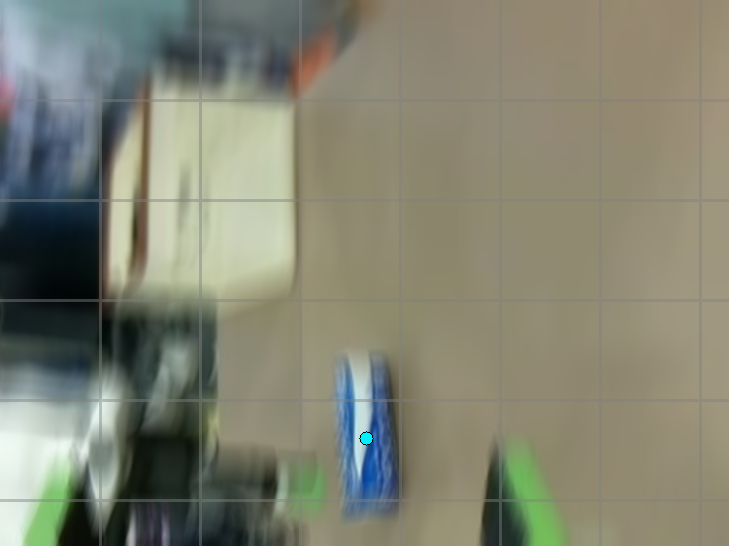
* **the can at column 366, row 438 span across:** 55 millimetres.
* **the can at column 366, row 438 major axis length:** 130 millimetres.
